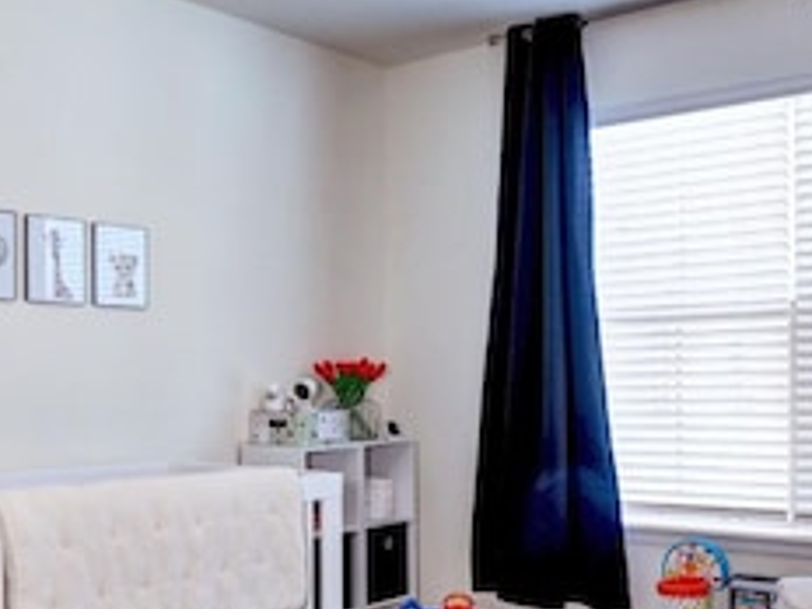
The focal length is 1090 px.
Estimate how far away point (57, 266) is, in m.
3.160
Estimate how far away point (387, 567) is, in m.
3.926
